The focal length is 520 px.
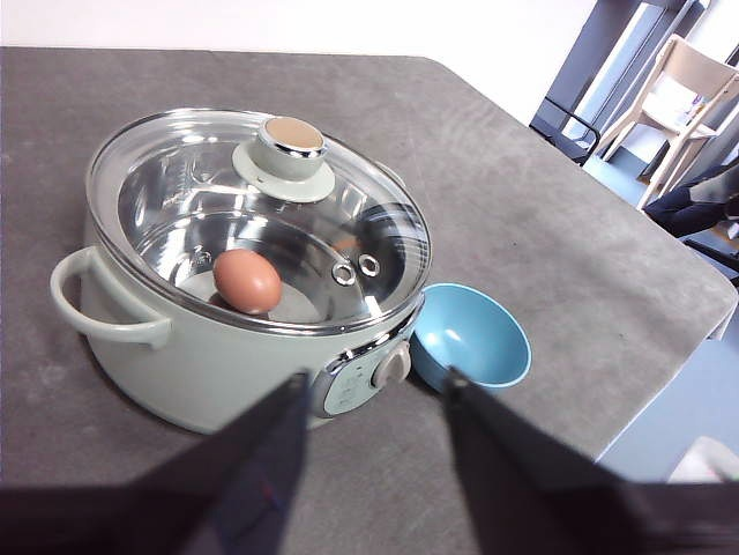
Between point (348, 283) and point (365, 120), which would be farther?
point (365, 120)

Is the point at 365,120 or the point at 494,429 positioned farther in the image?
the point at 365,120

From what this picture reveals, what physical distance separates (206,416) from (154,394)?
3.6 cm

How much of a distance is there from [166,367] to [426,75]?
2.982 ft

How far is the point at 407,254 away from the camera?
0.41 m

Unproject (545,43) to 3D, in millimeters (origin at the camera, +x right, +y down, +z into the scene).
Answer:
(442, -619, 1389)

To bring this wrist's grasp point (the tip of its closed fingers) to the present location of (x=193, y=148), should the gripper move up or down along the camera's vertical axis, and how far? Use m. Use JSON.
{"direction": "up", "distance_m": 0.128}

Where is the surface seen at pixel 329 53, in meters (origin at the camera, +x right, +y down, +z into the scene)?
(-0.090, -0.419, 0.982)

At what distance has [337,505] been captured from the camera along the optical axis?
14.97 inches

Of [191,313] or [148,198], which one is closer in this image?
[191,313]

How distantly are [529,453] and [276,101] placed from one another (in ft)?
2.52

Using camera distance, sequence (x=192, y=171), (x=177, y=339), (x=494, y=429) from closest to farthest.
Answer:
(x=494, y=429), (x=177, y=339), (x=192, y=171)

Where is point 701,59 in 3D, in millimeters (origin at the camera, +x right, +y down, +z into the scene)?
(1309, -886, 2126)

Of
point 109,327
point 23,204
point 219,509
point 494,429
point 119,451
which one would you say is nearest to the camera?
point 219,509

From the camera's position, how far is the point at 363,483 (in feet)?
1.31

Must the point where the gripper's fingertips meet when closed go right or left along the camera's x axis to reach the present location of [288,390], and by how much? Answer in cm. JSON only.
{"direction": "left", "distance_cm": 2.0}

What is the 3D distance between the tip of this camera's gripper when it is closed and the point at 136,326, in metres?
0.20

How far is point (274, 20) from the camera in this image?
0.86 metres

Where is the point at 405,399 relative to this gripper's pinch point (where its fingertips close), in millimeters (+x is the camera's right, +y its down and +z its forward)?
(25, 81, 334)

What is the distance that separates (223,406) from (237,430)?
25.4 centimetres

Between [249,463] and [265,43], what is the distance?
0.92m

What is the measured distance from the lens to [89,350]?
0.41 meters

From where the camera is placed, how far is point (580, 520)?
0.06 m

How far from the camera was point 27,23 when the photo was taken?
2.164 ft

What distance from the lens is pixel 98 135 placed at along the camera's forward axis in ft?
1.94

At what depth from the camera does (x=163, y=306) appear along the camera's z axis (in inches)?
11.57

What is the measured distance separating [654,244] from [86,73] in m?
0.87
